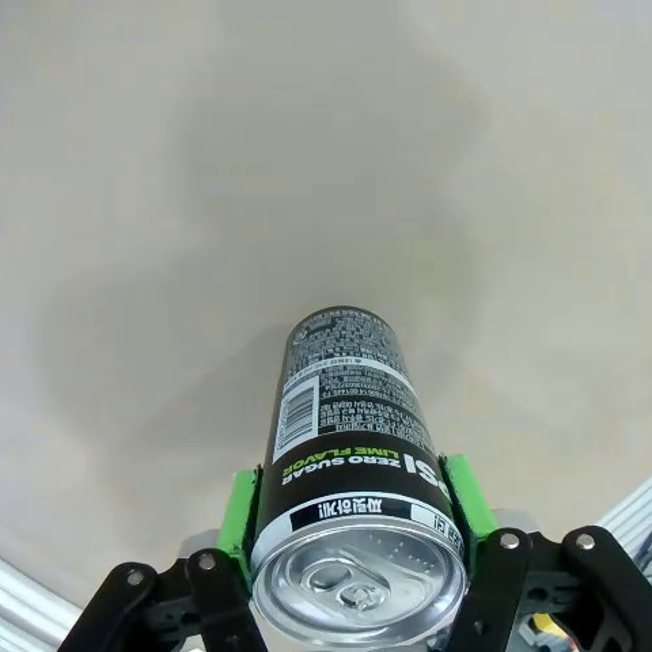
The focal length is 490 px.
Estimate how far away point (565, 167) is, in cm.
22.8
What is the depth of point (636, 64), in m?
0.202
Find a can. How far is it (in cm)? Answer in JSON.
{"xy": [357, 567], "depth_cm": 11.0}
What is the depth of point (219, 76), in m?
0.195
